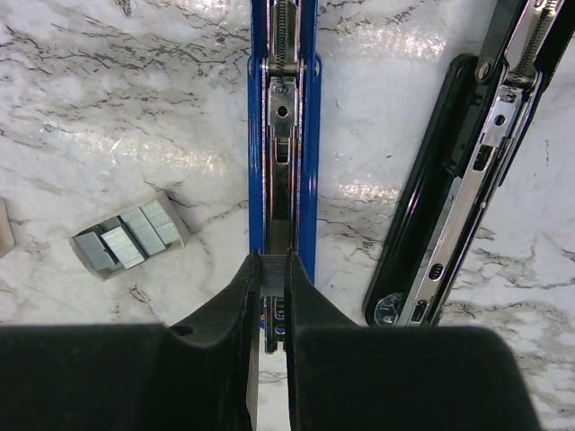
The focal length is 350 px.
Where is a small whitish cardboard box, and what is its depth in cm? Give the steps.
Position in the image: (182, 233)
Edge pixels: (80, 261), (178, 216)
Size in the image = sqrt((178 - 80)**2 + (261 - 216)**2) = 108 px
True size ~ 5.7 cm
Depth = focal length * true size / size in the image = 350 * 5.7 / 108 = 18.5 cm
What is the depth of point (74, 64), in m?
0.16
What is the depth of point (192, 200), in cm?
18.4
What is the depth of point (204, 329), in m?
0.07
